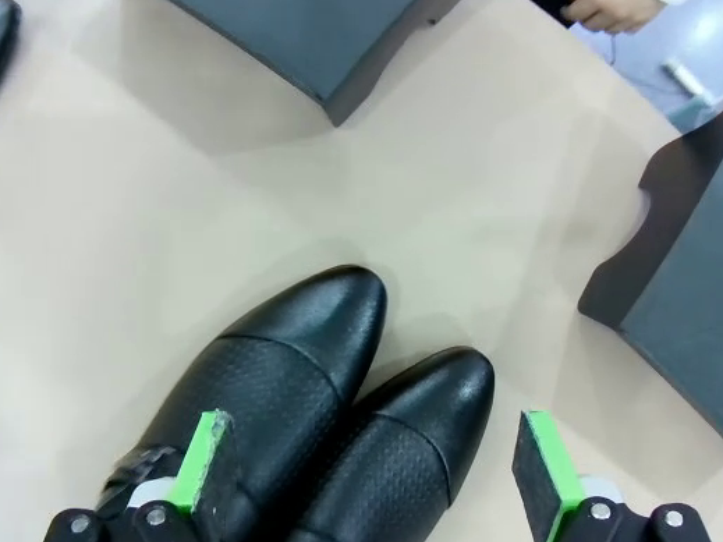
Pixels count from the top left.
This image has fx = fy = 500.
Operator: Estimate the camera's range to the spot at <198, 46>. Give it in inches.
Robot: about 13.1 inches
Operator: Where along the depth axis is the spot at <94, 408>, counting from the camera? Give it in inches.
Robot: about 11.3 inches
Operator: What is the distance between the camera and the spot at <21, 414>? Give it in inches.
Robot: about 10.9 inches
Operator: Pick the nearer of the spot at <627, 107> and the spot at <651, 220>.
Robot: the spot at <651, 220>
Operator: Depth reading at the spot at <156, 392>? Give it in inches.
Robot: about 11.6 inches
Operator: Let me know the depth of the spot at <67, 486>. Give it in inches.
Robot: about 10.8 inches
